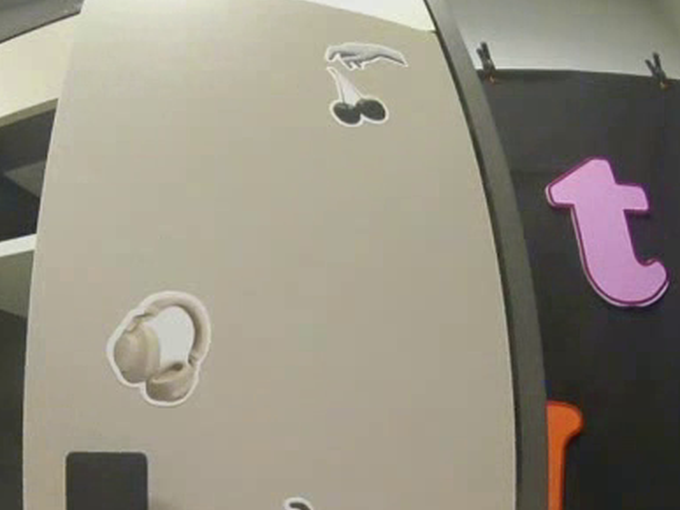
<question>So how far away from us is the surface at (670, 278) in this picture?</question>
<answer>0.835 m.</answer>
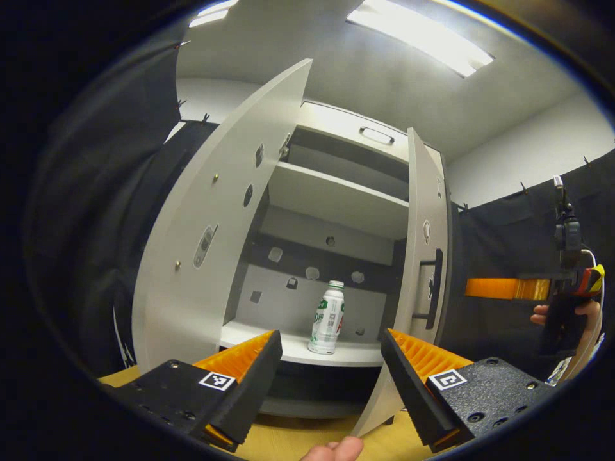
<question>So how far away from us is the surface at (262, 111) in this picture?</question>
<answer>0.219 m.</answer>
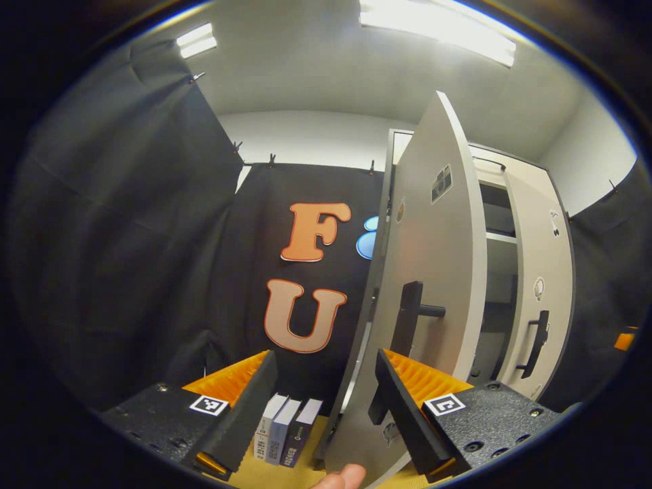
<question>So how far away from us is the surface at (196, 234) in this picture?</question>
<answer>0.704 m.</answer>
